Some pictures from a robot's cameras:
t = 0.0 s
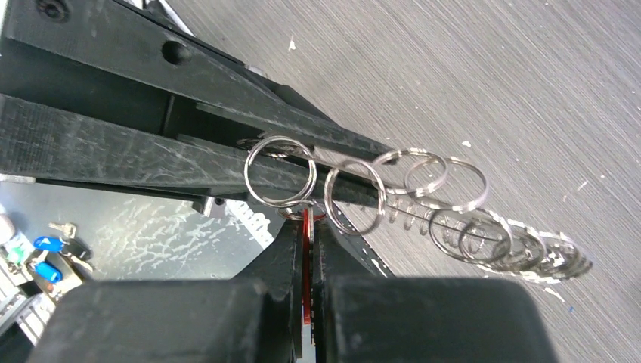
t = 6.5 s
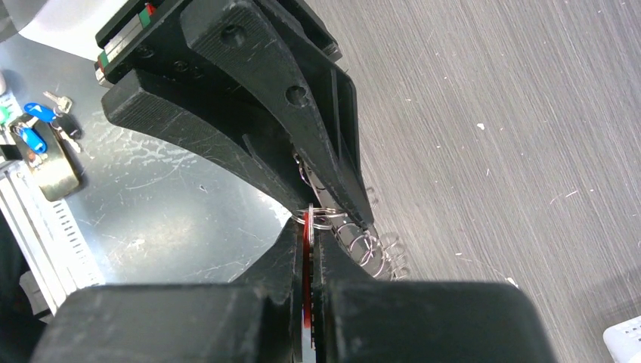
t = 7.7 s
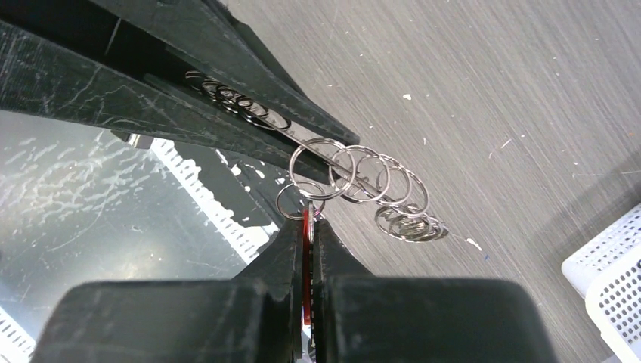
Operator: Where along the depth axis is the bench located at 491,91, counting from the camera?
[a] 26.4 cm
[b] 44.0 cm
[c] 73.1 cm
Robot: [b]
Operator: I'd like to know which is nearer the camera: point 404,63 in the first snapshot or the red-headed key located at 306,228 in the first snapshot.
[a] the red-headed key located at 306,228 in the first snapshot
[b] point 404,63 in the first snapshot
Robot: [a]
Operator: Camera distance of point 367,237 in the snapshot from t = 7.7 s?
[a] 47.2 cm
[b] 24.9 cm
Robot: [a]
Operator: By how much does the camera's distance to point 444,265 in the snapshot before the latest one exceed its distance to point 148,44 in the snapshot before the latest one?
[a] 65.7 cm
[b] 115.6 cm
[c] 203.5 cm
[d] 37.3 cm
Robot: [d]
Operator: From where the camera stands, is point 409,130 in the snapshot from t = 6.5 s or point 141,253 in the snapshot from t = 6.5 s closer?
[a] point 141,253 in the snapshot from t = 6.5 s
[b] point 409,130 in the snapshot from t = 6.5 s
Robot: [b]
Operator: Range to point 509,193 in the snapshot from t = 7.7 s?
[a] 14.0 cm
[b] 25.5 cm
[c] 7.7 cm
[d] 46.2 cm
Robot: [d]
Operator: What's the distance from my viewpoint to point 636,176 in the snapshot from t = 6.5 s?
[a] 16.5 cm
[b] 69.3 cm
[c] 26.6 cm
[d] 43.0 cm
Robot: [d]
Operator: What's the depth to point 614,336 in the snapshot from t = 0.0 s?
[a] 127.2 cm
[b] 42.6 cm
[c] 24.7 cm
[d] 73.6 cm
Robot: [b]
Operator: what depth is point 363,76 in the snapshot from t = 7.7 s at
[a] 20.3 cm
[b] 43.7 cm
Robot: [b]
